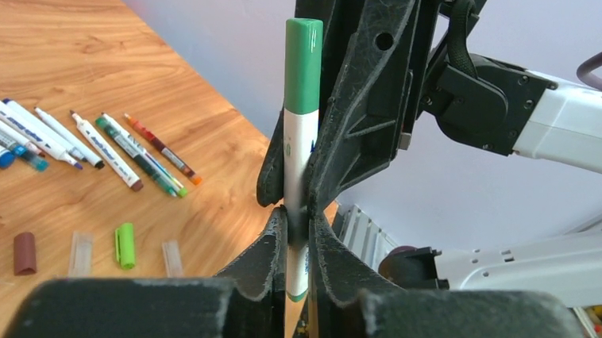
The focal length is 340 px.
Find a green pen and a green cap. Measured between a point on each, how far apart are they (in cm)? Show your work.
Green pen: at (107, 127), depth: about 37.6 cm
Green cap: at (301, 58), depth: about 10.9 cm
Offset across the image: about 21.6 cm
Depth offset = 37.6 - 10.9 = 26.7 cm
Straight-line distance = sqrt(offset across the image^2 + depth offset^2) = sqrt(21.6^2 + 26.7^2) = 34.3 cm
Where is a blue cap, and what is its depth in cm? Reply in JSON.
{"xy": [4, 161], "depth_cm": 27.6}
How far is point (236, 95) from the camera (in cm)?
65.6
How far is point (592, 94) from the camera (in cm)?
24.0
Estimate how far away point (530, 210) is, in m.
0.603
